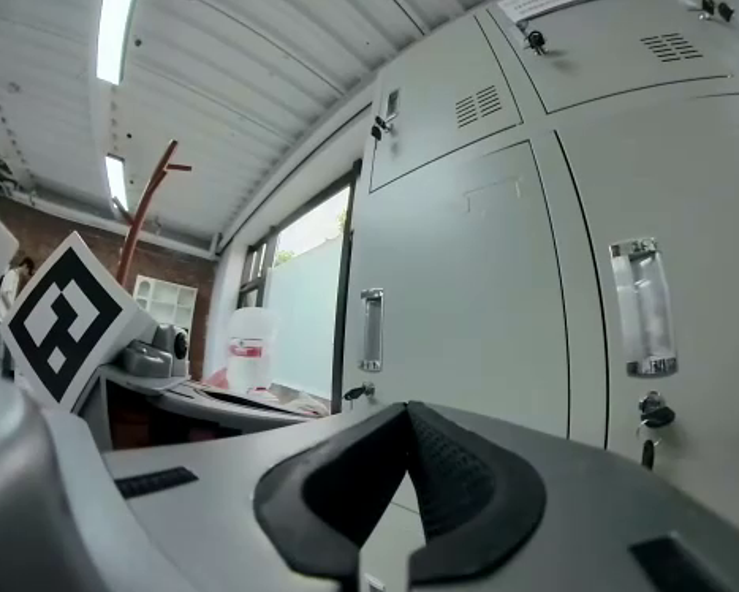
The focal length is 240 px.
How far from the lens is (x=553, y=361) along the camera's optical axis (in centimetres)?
15.7

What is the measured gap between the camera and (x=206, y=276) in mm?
3942

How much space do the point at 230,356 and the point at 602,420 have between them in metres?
1.512

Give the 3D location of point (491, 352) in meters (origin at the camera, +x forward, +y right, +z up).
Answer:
(0.198, 0.110, -0.053)

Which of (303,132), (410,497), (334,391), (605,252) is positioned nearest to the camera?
(605,252)

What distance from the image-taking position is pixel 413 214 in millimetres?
303

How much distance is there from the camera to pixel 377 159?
0.397 m

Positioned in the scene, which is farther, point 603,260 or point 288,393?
point 288,393

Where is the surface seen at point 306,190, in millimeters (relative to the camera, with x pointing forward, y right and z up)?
(2282, -657, 1049)

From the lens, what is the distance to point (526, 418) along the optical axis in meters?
0.163

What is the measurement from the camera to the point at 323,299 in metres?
1.896

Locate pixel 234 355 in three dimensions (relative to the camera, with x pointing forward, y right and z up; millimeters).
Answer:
(1246, -745, -326)

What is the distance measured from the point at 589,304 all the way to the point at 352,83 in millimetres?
2007

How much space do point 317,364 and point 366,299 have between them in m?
1.597

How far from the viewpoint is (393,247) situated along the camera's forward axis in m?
0.318

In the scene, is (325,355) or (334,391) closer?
(334,391)

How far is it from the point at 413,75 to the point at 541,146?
37.6 cm

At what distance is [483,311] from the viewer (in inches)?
8.30

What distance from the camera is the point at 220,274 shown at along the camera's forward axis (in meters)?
3.729

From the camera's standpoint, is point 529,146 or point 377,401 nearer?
point 529,146

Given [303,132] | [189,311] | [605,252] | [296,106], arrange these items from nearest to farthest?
1. [605,252]
2. [296,106]
3. [303,132]
4. [189,311]

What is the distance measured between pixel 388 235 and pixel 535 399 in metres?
0.267

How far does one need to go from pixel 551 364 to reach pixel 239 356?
4.613 ft
